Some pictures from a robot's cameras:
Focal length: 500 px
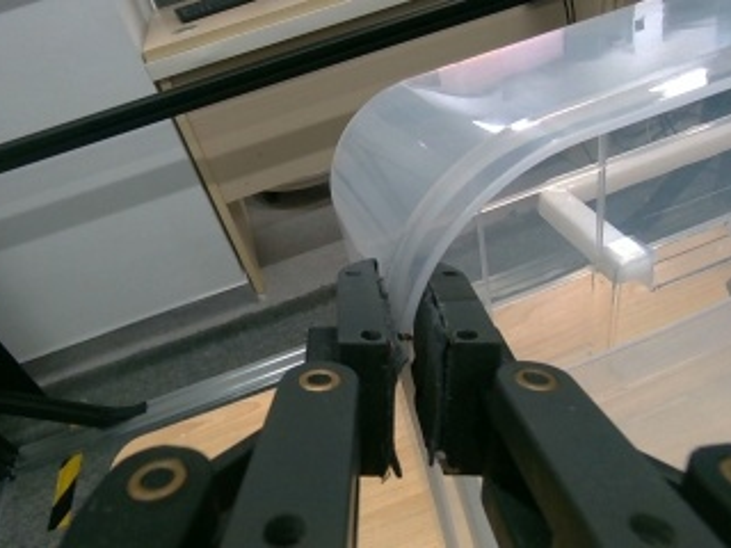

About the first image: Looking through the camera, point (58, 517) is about 1.050 m away.
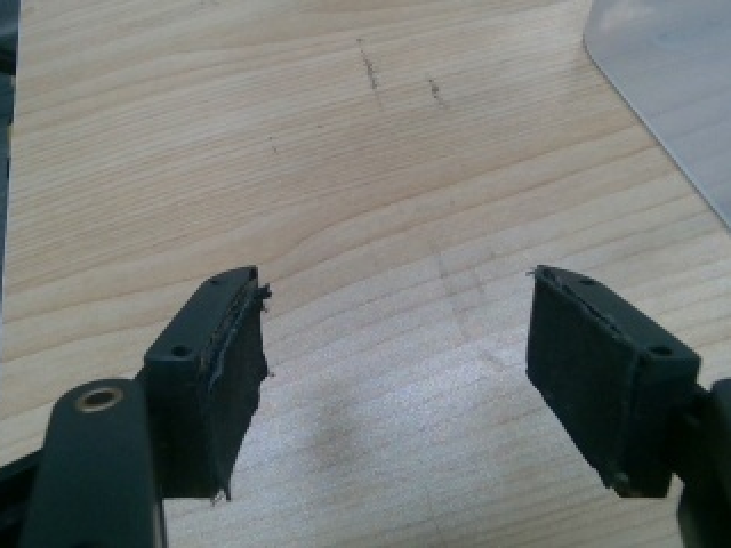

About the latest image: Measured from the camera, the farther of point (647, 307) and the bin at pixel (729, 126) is the bin at pixel (729, 126).
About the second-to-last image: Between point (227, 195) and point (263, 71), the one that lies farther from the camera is point (227, 195).
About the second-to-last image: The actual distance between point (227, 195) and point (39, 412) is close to 0.688 m.
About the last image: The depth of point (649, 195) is 0.158 m.
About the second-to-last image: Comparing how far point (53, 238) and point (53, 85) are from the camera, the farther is point (53, 238).
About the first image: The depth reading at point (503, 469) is 0.081 m.
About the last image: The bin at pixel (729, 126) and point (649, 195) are 0.038 m apart.
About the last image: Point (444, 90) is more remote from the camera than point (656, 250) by 0.035 m.
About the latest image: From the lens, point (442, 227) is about 0.160 m away.
